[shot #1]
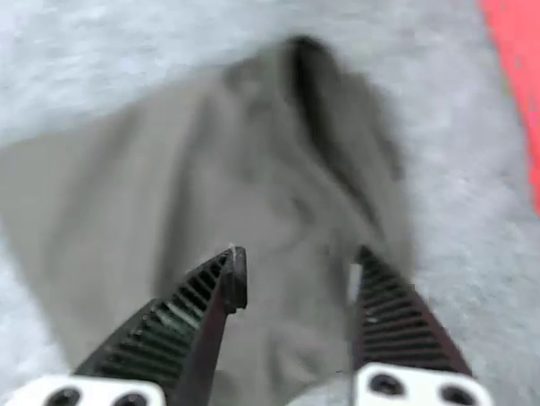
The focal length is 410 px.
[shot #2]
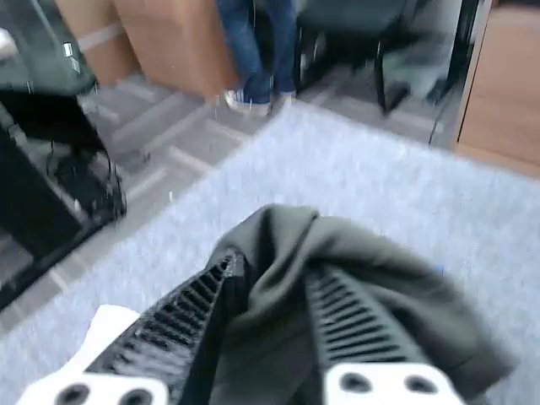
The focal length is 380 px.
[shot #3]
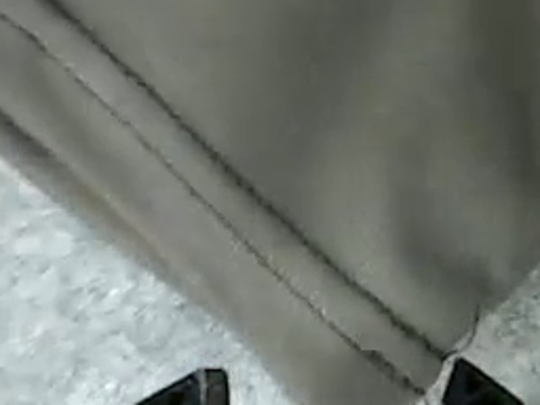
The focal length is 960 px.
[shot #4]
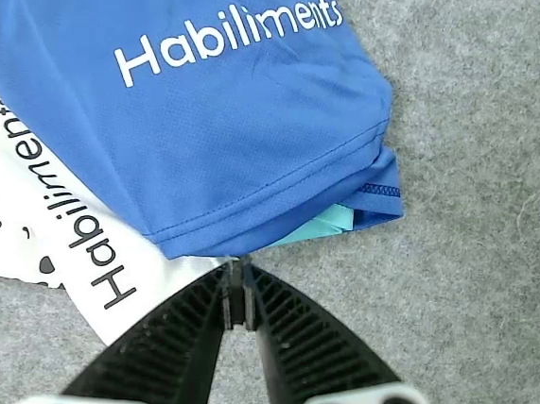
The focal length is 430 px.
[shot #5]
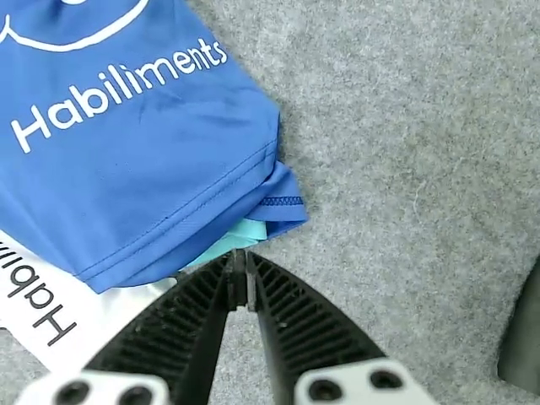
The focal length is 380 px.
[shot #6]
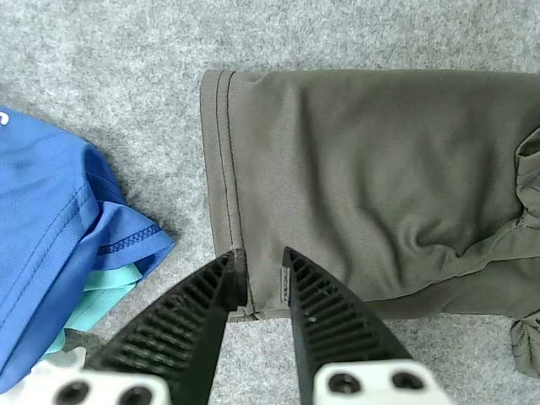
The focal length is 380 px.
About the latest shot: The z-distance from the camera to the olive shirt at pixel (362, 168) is 9.7 in.
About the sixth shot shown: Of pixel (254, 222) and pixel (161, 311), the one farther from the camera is pixel (254, 222).
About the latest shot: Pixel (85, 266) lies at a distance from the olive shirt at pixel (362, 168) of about 6.9 in.
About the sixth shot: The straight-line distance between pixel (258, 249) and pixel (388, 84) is 5.2 in.
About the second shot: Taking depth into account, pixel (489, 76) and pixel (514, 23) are 6.1 in apart.
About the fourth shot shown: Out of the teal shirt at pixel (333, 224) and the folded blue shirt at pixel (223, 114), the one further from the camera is the teal shirt.
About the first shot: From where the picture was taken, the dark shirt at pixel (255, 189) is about 8.1 in away.
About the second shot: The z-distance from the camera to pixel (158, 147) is 65.9 in.
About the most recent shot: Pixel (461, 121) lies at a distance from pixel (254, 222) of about 5.7 in.
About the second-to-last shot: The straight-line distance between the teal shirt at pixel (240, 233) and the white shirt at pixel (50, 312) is 4.8 in.
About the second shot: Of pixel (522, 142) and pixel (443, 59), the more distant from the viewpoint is pixel (443, 59).
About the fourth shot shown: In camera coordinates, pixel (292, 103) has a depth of 8.3 in.
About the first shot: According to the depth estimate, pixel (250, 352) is 8.4 in from the camera.
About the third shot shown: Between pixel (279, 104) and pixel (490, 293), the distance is 1.8 in.
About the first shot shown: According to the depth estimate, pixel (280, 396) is 8.6 in from the camera.
